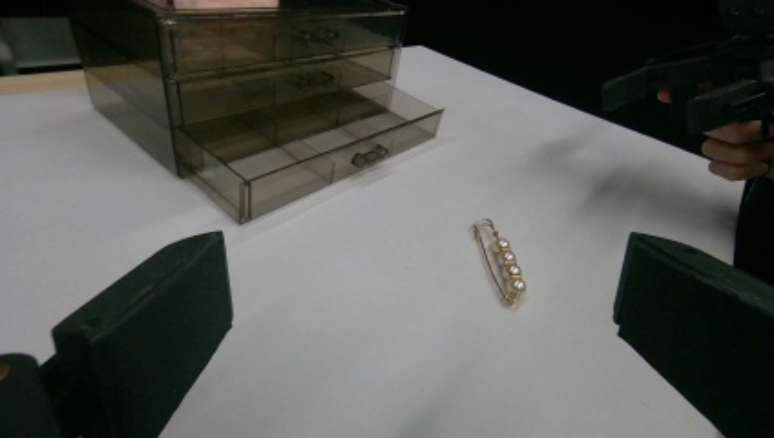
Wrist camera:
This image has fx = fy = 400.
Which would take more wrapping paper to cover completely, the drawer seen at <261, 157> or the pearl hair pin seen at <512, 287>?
the drawer

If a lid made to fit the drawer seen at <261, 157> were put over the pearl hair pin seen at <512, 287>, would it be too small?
no

